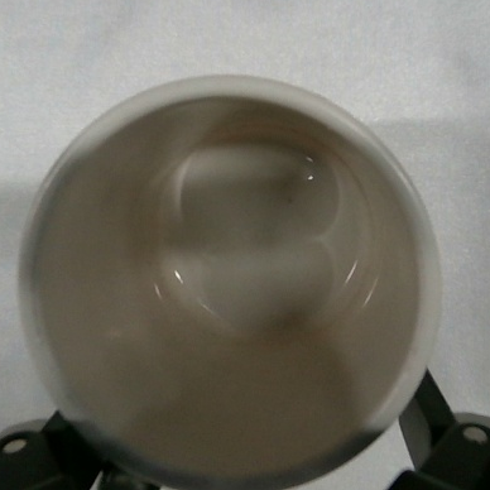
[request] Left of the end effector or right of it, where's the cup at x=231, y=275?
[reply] My answer: left.
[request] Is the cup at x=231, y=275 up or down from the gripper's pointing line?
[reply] Go up.
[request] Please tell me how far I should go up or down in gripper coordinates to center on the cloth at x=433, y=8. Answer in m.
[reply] It's 0.124 metres up.
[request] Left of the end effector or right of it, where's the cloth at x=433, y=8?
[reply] My answer: right.
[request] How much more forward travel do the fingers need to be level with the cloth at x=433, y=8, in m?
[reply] Close to 0.029 metres.
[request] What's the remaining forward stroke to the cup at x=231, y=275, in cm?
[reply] Approximately 2.1 centimetres.
